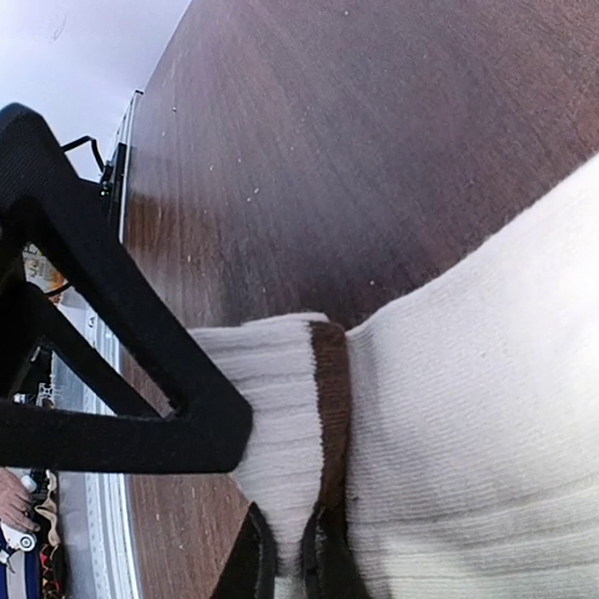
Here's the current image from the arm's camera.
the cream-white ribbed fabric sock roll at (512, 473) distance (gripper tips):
5 centimeters
